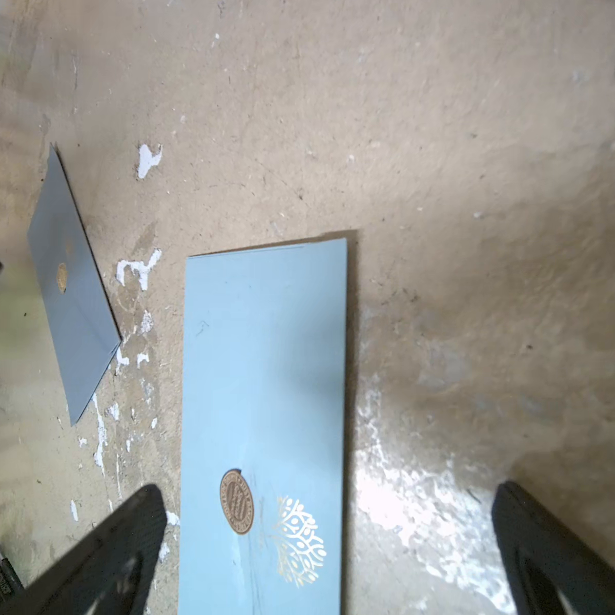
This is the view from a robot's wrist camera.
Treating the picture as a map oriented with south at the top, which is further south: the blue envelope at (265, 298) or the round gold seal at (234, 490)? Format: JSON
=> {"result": "the blue envelope"}
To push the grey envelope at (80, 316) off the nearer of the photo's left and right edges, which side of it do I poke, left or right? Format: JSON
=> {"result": "right"}
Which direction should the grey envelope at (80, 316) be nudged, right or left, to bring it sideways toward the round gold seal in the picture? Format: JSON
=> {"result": "right"}
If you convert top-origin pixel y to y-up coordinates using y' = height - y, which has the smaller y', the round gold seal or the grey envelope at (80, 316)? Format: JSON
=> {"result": "the round gold seal"}
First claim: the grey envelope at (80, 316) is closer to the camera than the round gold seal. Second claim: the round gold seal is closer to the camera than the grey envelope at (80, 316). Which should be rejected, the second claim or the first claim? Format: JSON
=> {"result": "the first claim"}
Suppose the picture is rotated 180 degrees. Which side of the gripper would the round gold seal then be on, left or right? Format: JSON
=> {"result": "right"}
